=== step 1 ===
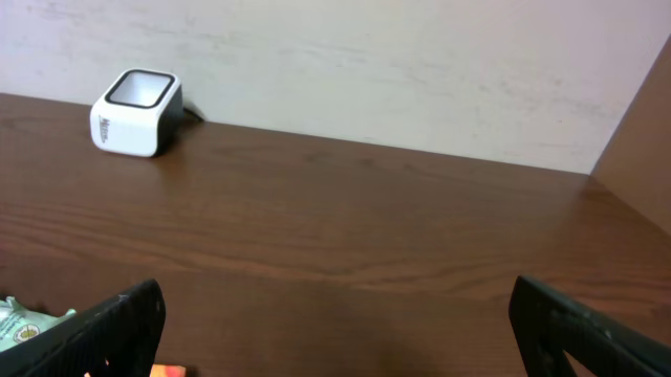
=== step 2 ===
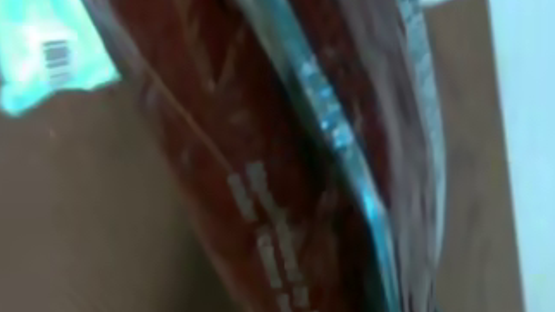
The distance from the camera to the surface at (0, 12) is 27.0 cm.
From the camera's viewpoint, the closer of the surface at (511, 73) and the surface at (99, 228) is the surface at (99, 228).
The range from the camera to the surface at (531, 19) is 48.1 cm.
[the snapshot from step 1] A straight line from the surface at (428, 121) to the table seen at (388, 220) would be 24.6 cm long.
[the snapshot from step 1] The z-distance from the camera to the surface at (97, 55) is 52.8 cm.
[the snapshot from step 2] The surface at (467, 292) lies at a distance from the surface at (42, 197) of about 49.2 cm.
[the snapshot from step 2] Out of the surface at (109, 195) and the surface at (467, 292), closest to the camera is the surface at (109, 195).
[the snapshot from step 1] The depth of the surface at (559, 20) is 50.3 cm.
